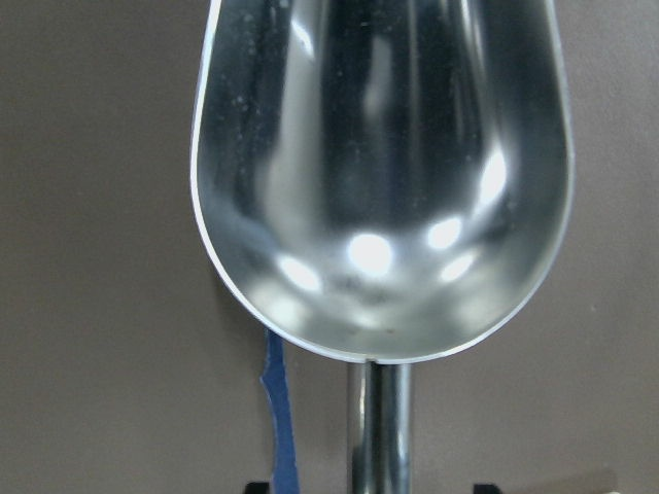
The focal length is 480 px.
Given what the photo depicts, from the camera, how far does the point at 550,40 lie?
14.1cm

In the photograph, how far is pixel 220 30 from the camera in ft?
0.436

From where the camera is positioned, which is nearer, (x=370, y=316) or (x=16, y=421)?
(x=370, y=316)

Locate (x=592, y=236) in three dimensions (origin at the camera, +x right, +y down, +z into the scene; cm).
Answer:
(9.6, -0.3, 17.4)

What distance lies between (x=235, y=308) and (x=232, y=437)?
5.2cm

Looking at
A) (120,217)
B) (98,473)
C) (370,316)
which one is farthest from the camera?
(98,473)

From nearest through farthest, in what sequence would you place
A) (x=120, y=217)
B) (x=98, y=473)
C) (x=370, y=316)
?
1. (x=370, y=316)
2. (x=120, y=217)
3. (x=98, y=473)

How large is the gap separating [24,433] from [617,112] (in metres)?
0.241

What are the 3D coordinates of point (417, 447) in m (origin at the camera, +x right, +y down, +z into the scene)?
(0.034, 0.080, 0.187)

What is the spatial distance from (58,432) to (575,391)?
0.198 metres

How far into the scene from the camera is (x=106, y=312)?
0.167 metres

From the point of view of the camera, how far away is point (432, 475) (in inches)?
7.53

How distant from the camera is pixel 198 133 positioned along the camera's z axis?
132 millimetres

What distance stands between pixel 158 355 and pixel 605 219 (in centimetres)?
16.9

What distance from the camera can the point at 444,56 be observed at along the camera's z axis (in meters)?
0.142

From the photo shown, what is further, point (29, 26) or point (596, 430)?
point (596, 430)

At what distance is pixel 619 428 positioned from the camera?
19.3 centimetres

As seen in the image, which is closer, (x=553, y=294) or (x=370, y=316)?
(x=370, y=316)

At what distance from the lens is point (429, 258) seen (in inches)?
5.57

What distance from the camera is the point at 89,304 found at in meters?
0.165

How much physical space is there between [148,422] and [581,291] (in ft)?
0.554

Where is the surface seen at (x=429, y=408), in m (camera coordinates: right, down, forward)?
(0.038, 0.063, 0.184)

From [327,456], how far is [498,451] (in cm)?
6.9
